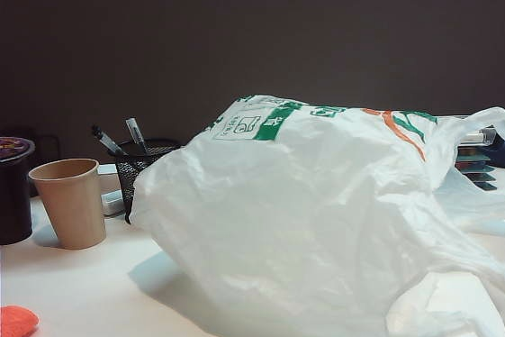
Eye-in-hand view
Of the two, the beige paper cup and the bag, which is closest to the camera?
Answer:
the bag
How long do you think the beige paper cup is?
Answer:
around 11.3 cm
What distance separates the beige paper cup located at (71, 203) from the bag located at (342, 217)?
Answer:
around 33.5 cm
